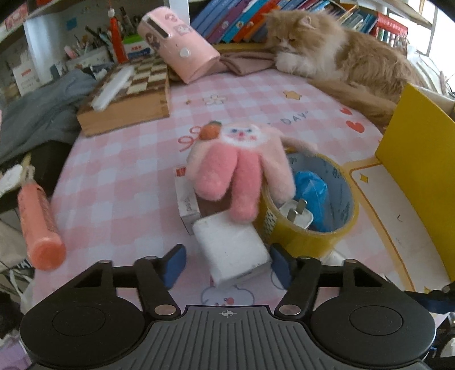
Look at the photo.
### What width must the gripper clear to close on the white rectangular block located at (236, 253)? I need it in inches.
About 1.6in.

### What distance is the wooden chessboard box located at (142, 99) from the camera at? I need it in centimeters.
26.0cm or so.

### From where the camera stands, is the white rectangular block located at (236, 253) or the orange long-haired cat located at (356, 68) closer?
The closer one is the white rectangular block.

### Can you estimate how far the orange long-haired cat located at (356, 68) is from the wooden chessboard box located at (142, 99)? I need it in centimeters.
Close to 39.7cm.

